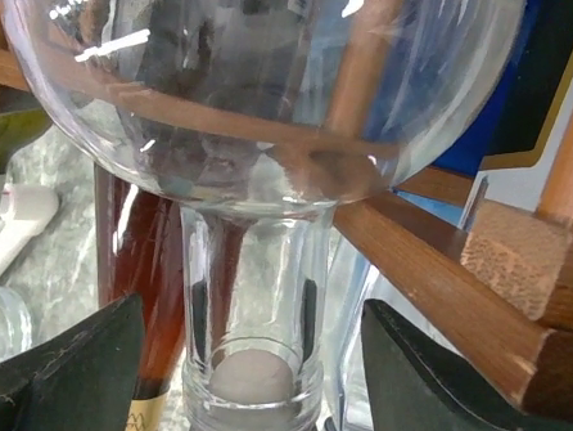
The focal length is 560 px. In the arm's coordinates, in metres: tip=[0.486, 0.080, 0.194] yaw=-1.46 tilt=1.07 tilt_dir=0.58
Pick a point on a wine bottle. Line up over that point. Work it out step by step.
Wine bottle: pixel (138, 219)
Spot straight below the gripper: (249, 306)
Offset right in the image ~ -0.067 m
Offset up in the image ~ 0.027 m
Image right, in the arm's axes = (cos(yaw), sin(yaw)) = (cos(-1.46), sin(-1.46)) = (0.111, -0.994)
Image up, in the arm's axes = (-sin(yaw), cos(yaw)) = (0.994, 0.111)
Move = offset right * image right + offset up * image up = -0.067 * (0.111, -0.994) + 0.027 * (0.994, 0.111) = (0.019, 0.070) m
Goal = tip + move = (0.486, 0.080) + (0.019, 0.070) = (0.505, 0.150) m
Distance to move = sqrt(0.019**2 + 0.070**2) = 0.073 m
Lined up before the move (within 0.02 m)? 0.073 >= 0.02, so no
